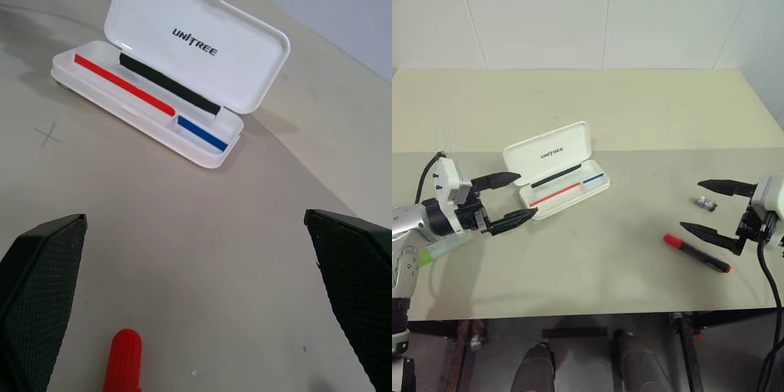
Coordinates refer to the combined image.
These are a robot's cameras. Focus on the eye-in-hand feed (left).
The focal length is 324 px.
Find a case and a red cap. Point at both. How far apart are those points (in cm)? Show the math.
Case: at (168, 73), depth: about 32.4 cm
Red cap: at (124, 361), depth: about 15.1 cm
Gap across the image: about 20.2 cm
Depth gap = 32.4 - 15.1 = 17.3 cm
Straight-line distance = sqrt(gap across the image^2 + depth gap^2) = sqrt(20.2^2 + 17.3^2) = 26.6 cm
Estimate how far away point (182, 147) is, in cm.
28.1
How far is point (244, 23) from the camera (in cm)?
27.4
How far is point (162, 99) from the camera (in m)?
0.324
